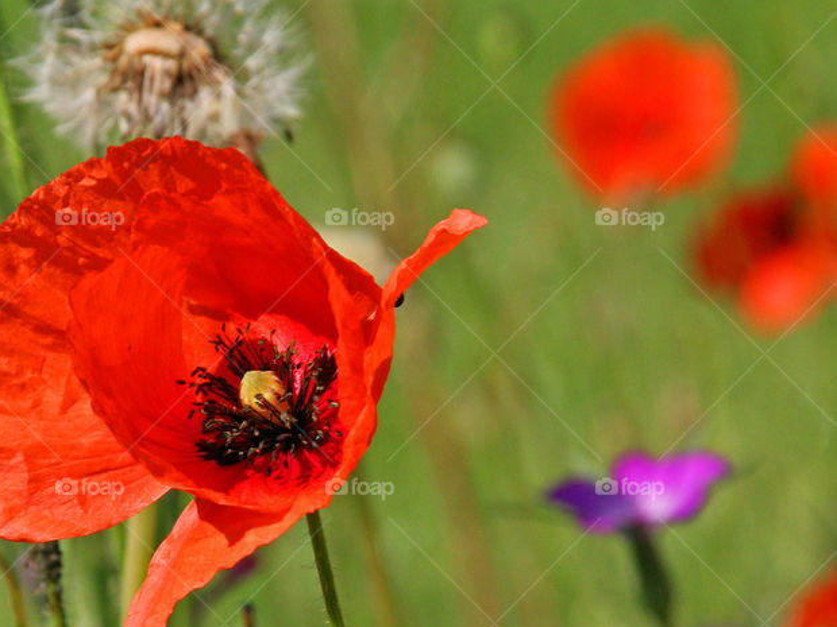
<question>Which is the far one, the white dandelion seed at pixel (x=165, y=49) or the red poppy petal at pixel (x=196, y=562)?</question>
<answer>the white dandelion seed</answer>
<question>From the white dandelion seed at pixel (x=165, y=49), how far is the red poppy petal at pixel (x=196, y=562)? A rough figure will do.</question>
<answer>11 cm</answer>
